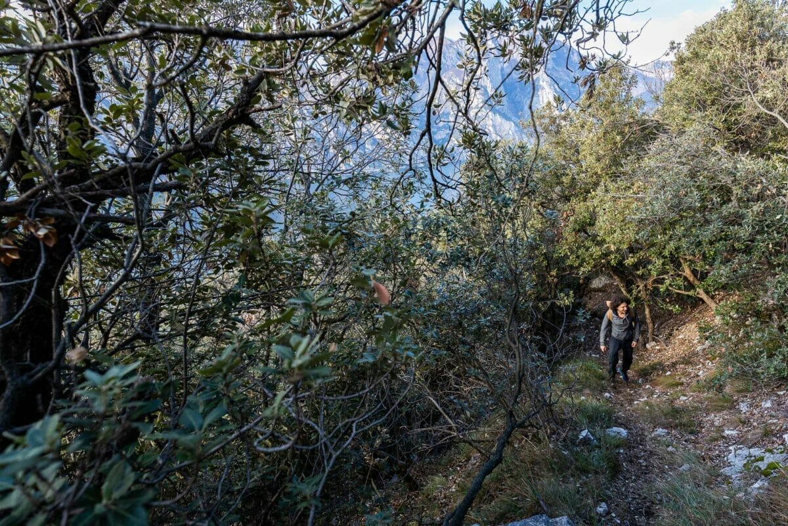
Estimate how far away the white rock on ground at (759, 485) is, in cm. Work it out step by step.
Endpoints: (749, 493), (768, 479)
Physical span ≈ 19.6 cm
Span in the image = √((768 - 749)² + (493 - 479)²) = 24 px
Focal length ≈ 400 px
Distance = focal length × physical span / span in the image = 400 × 19.6 / 24 = 326.7 cm
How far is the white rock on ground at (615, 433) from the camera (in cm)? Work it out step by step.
Endpoints: (605, 430), (628, 434)
Physical span ≈ 28.6 cm
Span in the image = √((628 - 605)² + (434 - 430)²) = 23 px
Distance = focal length × physical span / span in the image = 400 × 28.6 / 23 = 497.4 cm
